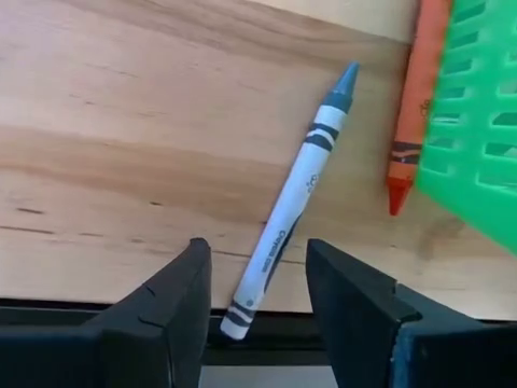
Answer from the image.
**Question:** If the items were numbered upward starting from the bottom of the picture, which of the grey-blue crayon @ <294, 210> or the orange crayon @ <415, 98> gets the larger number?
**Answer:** The orange crayon.

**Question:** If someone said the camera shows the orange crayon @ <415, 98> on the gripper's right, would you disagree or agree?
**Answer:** Agree.

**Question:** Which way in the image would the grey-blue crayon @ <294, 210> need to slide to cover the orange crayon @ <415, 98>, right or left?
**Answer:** Right.

